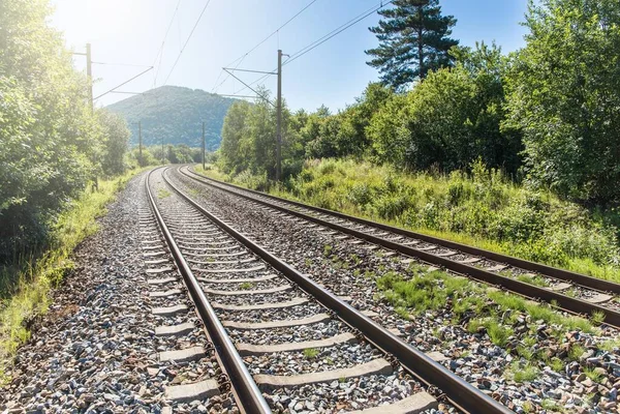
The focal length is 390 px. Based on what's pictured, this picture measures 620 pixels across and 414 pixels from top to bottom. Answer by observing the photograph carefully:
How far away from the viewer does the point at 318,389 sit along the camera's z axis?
3543 mm

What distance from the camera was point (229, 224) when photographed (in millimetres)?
12016

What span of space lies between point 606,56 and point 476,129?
25.3ft

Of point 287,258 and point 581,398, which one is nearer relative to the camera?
point 581,398

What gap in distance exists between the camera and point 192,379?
365cm

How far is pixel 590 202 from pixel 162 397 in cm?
1139

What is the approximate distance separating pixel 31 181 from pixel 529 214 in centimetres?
1152

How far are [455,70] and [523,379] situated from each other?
17.9 metres

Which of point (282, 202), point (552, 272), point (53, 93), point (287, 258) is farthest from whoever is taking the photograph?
point (282, 202)

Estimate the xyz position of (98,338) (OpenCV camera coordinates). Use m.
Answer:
(-2.43, 1.51, 4.42)

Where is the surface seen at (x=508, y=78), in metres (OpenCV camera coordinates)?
(5.92, -3.83, 11.46)

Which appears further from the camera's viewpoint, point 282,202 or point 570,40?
point 282,202

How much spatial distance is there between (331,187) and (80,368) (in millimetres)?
16237

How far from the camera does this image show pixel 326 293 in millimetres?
5543

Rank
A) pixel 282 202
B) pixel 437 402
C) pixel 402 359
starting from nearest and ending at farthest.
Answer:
1. pixel 437 402
2. pixel 402 359
3. pixel 282 202

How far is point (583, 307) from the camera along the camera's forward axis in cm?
511

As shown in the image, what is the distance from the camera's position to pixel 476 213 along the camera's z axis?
36.6 ft

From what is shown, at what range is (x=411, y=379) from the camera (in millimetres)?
3635

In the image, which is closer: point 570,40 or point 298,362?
point 298,362

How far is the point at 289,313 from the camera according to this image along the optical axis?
534cm

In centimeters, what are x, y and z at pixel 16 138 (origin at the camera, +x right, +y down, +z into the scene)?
(-478, -112, 626)

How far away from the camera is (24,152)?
7.79m

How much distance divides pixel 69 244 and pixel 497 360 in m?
9.62
